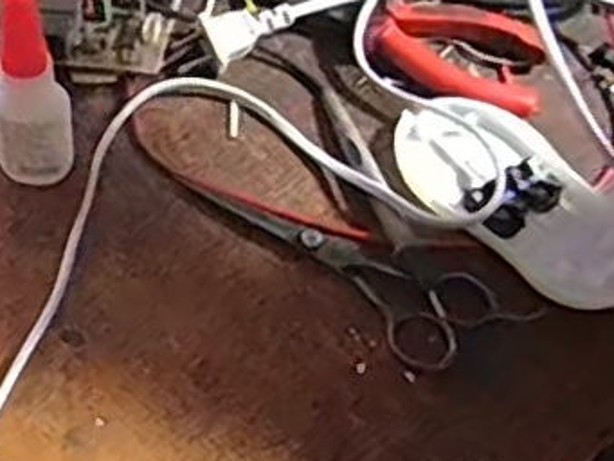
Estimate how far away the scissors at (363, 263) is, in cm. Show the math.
Edge pixels: (183, 186), (548, 309)
Real size parallel to the image plane ≈ 15.7 cm
Apparent size = √((548 − 183)² + (309 − 186)²) = 385 px
Focal length ≈ 1020 px
Depth = focal length × real size ÷ apparent size = 1020 × 15.7 ÷ 385 = 41.6 cm
